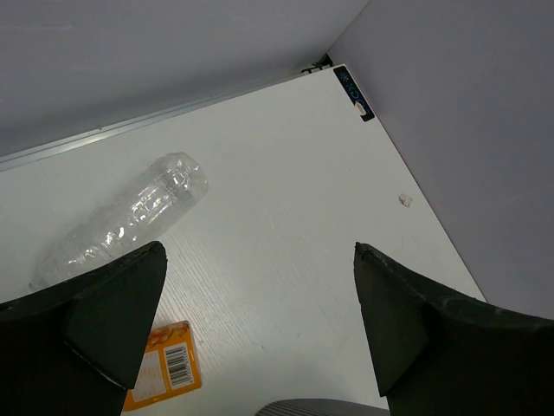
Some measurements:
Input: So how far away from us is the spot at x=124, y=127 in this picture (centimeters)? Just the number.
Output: 41.5
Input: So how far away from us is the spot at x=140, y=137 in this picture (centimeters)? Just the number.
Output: 41.1
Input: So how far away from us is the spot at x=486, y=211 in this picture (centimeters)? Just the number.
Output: 54.2
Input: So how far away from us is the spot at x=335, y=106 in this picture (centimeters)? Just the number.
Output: 57.7
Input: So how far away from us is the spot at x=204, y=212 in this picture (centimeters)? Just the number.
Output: 41.9
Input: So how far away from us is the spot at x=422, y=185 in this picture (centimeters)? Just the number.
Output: 60.8
